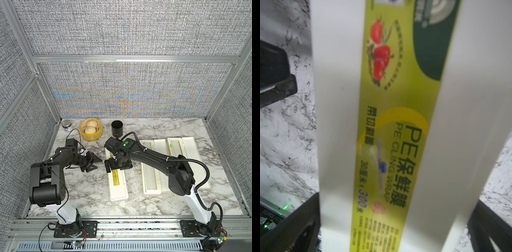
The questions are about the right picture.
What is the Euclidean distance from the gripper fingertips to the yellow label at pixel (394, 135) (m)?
Approximately 0.058 m.

